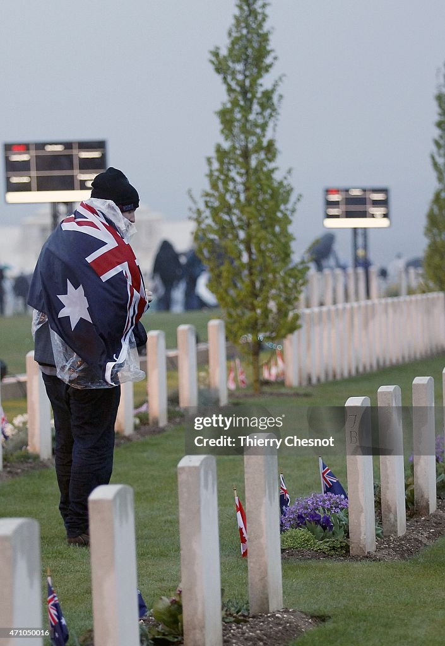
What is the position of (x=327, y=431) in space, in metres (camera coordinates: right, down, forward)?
(0.88, 0.91, 17.83)

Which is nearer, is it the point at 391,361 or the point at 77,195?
the point at 77,195

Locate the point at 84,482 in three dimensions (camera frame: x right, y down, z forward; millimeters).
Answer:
(-699, 810, 10844)

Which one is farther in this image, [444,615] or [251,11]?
[251,11]

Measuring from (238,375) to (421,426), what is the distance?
15108 mm

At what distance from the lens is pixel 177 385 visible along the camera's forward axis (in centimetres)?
2848

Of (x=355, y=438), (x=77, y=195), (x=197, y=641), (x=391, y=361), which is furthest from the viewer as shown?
(x=391, y=361)

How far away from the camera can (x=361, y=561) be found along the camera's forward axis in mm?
10391

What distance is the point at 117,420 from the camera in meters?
19.3

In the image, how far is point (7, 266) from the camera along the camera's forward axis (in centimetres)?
6787

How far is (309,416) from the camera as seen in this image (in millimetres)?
20703

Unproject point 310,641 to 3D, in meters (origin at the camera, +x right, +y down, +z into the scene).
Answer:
(0.33, 1.19, 8.01)

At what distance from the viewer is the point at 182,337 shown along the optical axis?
21000 millimetres

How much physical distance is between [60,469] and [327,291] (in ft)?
92.0

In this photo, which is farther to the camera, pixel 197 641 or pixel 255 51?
pixel 255 51

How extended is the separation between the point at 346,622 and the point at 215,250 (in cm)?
1829

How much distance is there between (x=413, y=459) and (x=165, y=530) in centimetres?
151

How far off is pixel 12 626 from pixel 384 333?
1137 inches

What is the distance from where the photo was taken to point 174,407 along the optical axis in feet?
73.2

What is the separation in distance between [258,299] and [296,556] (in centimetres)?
1569

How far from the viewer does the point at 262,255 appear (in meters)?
26.3

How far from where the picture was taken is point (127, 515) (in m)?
6.08

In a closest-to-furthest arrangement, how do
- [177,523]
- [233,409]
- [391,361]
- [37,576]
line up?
[37,576]
[177,523]
[233,409]
[391,361]
